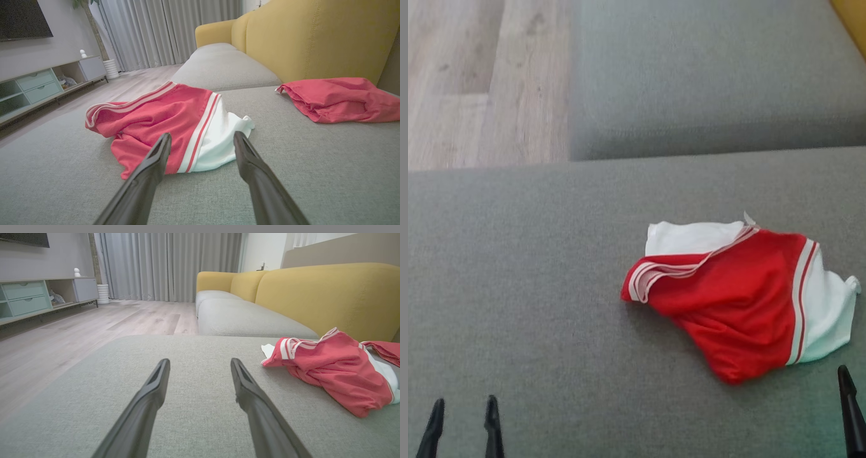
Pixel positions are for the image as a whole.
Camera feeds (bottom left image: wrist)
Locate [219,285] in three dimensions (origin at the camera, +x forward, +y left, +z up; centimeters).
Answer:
(272.1, -34.8, 120.4)

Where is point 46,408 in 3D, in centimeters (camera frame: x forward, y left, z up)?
(22.1, 23.4, -8.7)

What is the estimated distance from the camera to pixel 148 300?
11.808ft

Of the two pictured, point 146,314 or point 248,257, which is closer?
point 146,314

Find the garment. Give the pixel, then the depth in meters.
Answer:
(334,367), 0.245 meters

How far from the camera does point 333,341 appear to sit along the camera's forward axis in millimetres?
292

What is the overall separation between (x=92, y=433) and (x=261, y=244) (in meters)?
2.830

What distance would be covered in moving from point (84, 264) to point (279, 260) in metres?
3.139

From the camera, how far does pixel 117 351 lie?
0.386 m

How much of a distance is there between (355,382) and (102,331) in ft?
6.144

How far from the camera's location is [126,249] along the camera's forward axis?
3.147m

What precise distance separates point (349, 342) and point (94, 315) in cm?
265.5

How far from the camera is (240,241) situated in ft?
10.486

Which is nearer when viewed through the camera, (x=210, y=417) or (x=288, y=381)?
(x=210, y=417)

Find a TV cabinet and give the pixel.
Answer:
(37, 295)

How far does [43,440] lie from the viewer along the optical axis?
17.8 cm

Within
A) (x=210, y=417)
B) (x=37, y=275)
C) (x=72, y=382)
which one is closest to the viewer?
(x=210, y=417)

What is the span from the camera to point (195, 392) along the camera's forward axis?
252mm

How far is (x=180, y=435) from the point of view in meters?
0.191
